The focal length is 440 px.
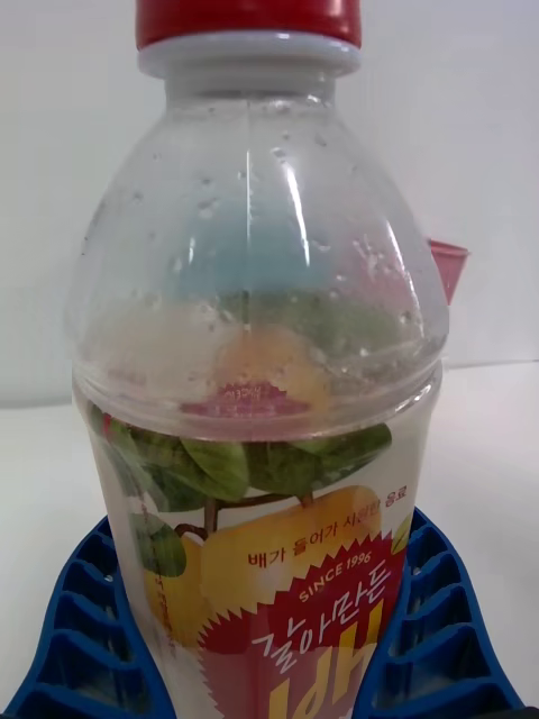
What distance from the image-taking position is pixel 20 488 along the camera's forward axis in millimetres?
360

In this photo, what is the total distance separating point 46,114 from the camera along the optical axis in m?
0.368

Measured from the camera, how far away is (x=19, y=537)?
0.315m

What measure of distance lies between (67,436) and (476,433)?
49.1cm

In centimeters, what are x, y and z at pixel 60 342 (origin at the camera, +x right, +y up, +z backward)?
(-21.2, 2.0, -44.9)

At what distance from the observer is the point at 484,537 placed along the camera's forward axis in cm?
38.9

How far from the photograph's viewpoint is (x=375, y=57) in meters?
0.476

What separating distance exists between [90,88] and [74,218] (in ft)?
0.361

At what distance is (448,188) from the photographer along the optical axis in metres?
0.598

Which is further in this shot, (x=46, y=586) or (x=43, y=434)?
(x=43, y=434)

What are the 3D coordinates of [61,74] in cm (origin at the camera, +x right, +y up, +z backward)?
(-17.1, 23.8, -36.2)

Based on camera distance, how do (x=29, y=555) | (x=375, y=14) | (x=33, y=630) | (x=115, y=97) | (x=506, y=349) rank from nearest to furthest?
(x=33, y=630) < (x=29, y=555) < (x=115, y=97) < (x=375, y=14) < (x=506, y=349)

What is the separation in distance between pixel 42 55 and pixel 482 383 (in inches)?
28.57

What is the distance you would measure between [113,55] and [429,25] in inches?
13.88

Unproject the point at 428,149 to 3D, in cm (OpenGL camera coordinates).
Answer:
(20.4, 27.0, -55.8)

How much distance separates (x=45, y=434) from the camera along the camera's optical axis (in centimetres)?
43.0

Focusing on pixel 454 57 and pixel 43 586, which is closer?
pixel 43 586

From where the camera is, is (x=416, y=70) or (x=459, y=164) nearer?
(x=416, y=70)

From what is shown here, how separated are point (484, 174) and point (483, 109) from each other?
3.32 inches

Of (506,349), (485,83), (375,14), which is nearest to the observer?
(375,14)

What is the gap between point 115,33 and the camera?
1.202 feet

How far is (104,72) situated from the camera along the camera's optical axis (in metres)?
0.374

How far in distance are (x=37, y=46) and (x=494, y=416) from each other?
0.669 metres
